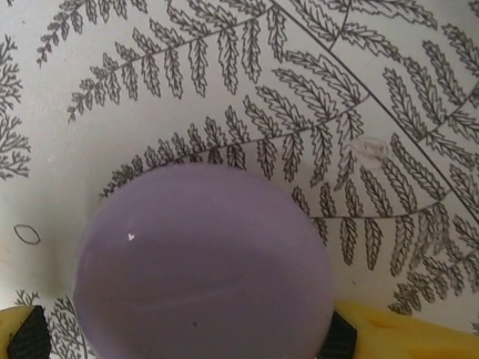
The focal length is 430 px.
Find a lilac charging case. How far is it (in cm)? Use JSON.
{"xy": [202, 287], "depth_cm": 7.4}
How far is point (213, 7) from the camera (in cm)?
8.0
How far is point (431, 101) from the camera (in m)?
0.079
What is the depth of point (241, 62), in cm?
8.2
